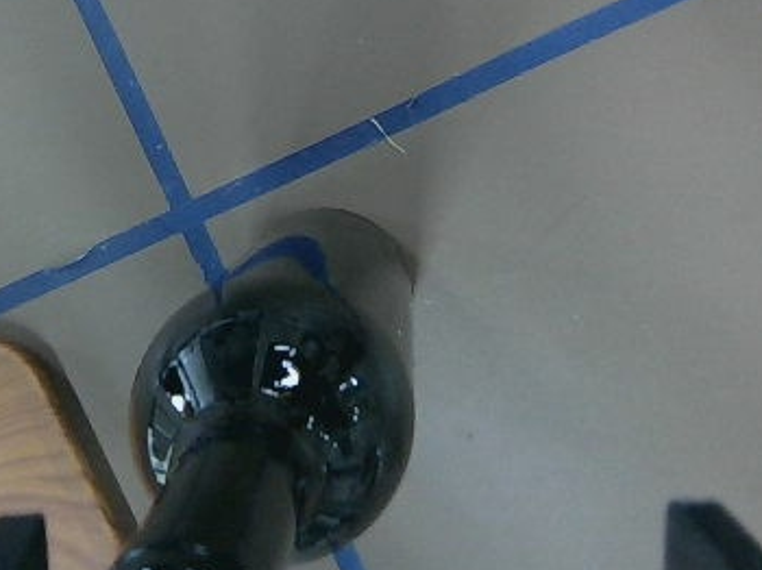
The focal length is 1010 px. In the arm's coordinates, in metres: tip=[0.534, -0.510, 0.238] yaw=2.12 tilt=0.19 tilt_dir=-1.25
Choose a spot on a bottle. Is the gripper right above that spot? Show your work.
Bottle: pixel (279, 420)
Going straight down, the gripper lands at: (392, 371)
Gap right in the image ~ -0.023 m
Gap up in the image ~ -0.005 m
Image right, in the arm's axes = (cos(yaw), sin(yaw)) = (cos(2.12), sin(2.12)) = (-0.522, 0.853)
Image up, in the arm's axes = (-sin(yaw), cos(yaw)) = (-0.853, -0.522)
Move = gap right * image right + gap up * image up = -0.023 * (-0.522, 0.853) + (-0.005) * (-0.853, -0.522) = (0.016, -0.017) m
Target = tip + move = (0.534, -0.510) + (0.016, -0.017) = (0.550, -0.527) m
Distance to move = sqrt(0.016**2 + (-0.017)**2) = 0.023 m
Lined up (within 0.02 m)? 0.023 >= 0.02, so no
